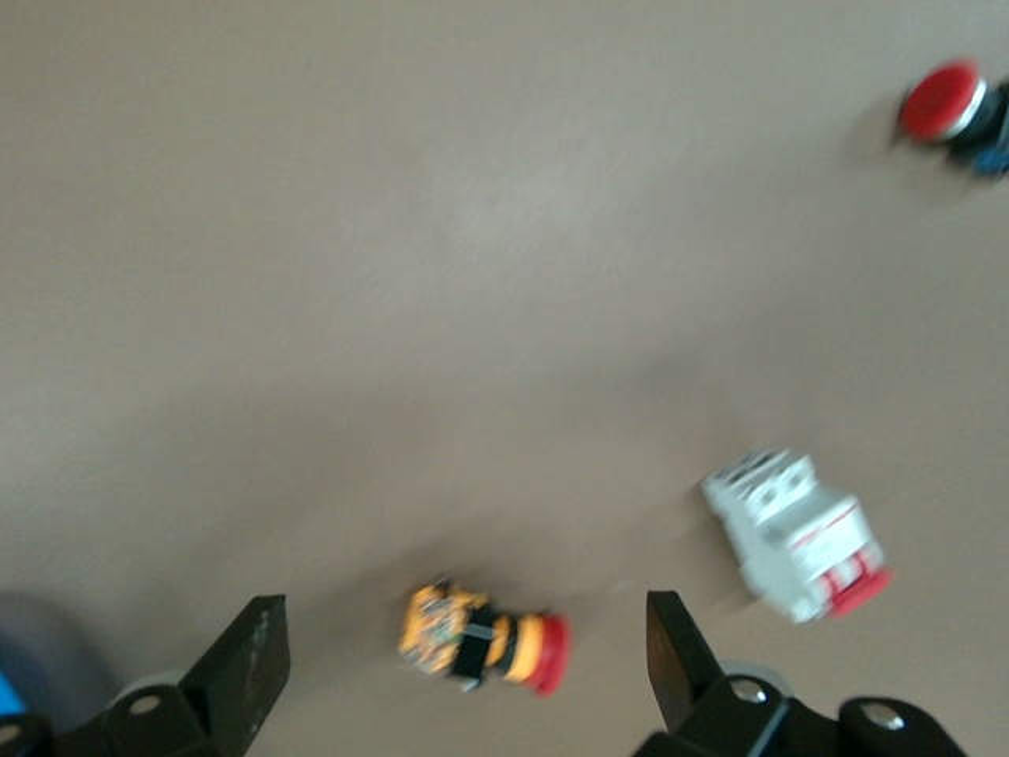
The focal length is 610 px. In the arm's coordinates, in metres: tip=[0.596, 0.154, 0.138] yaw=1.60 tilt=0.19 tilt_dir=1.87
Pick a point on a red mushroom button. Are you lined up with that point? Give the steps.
Red mushroom button: at (948, 104)
Going straight down, the gripper lands at: (431, 483)
Error right in the image ≈ 0.271 m
Error up in the image ≈ 0.189 m
Image right, in the arm's axes = (cos(yaw), sin(yaw)) = (cos(1.60), sin(1.60)) = (-0.029, 1.000)
Image up, in the arm's axes = (-sin(yaw), cos(yaw)) = (-1.000, -0.029)
Move = error right · image right + error up · image up = 0.271 · (-0.029, 1.000) + 0.189 · (-1.000, -0.029) = (-0.197, 0.266) m
Goal = tip + move = (0.596, 0.154) + (-0.197, 0.266) = (0.399, 0.420) m
Distance to move = √((-0.197)² + 0.266²) = 0.331 m
Lined up (within 0.02 m)? 0.331 ≥ 0.02, so no
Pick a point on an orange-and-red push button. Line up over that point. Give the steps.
Orange-and-red push button: at (483, 636)
Going straight down, the gripper lands at: (431, 483)
Error right in the image ≈ 0.020 m
Error up in the image ≈ -0.068 m
Image right, in the arm's axes = (cos(yaw), sin(yaw)) = (cos(1.60), sin(1.60)) = (-0.029, 1.000)
Image up, in the arm's axes = (-sin(yaw), cos(yaw)) = (-1.000, -0.029)
Move = error right · image right + error up · image up = 0.020 · (-0.029, 1.000) + (-0.068) · (-1.000, -0.029) = (0.067, 0.022) m
Goal = tip + move = (0.596, 0.154) + (0.067, 0.022) = (0.663, 0.176) m
Distance to move = √(0.067² + 0.022²) = 0.071 m
Already lined up (within 0.02 m)? 0.071 ≥ 0.02, so no
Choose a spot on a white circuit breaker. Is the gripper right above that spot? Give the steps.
White circuit breaker: at (795, 532)
Going straight down, the gripper lands at: (431, 483)
Error right in the image ≈ 0.161 m
Error up in the image ≈ -0.019 m
Image right, in the arm's axes = (cos(yaw), sin(yaw)) = (cos(1.60), sin(1.60)) = (-0.029, 1.000)
Image up, in the arm's axes = (-sin(yaw), cos(yaw)) = (-1.000, -0.029)
Move = error right · image right + error up · image up = 0.161 · (-0.029, 1.000) + (-0.019) · (-1.000, -0.029) = (0.014, 0.162) m
Goal = tip + move = (0.596, 0.154) + (0.014, 0.162) = (0.610, 0.316) m
Distance to move = √(0.014² + 0.162²) = 0.163 m
Lined up (within 0.02 m)? 0.163 ≥ 0.02, so no
